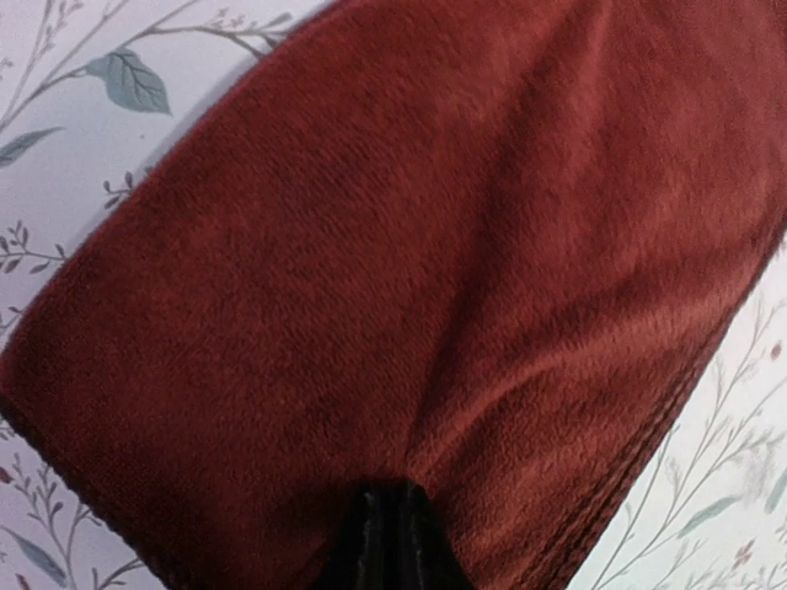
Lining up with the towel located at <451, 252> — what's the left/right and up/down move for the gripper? Right by 1.4 cm, then up by 5.4 cm
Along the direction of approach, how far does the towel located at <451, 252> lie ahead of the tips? Approx. 2.8 cm
